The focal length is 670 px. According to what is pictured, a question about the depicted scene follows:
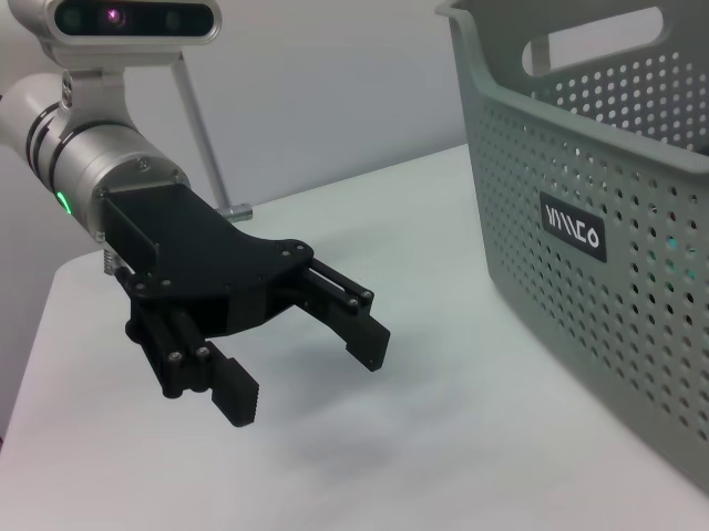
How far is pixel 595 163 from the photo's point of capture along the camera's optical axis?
0.28 meters

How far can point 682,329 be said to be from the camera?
263 millimetres

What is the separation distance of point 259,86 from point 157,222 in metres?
0.43

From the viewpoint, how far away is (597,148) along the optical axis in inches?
10.78

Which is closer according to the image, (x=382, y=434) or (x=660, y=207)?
(x=660, y=207)

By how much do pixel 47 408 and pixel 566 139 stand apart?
0.39 m

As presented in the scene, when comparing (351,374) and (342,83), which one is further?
(342,83)

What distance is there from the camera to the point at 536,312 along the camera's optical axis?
1.313ft

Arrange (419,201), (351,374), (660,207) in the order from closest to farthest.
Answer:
(660,207)
(351,374)
(419,201)

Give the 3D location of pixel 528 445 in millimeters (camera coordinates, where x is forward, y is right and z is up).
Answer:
(340, 85, -89)

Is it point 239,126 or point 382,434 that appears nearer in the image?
point 382,434

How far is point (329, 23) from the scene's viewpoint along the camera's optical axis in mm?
698

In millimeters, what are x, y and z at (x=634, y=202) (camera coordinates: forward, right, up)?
(265, 107, 26)

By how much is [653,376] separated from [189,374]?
195 mm

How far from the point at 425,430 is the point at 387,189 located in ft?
1.23

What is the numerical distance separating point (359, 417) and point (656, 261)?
0.19 m

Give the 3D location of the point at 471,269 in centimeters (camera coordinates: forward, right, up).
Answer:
(51.1, 8.4, 0.0)

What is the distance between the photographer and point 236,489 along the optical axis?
0.36m

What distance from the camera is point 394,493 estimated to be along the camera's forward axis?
1.087 ft

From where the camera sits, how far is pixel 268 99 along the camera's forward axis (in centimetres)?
71.9

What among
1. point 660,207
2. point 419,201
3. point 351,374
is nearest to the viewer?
point 660,207

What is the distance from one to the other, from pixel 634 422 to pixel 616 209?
0.11 metres

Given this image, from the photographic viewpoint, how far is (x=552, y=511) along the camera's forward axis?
11.90 inches
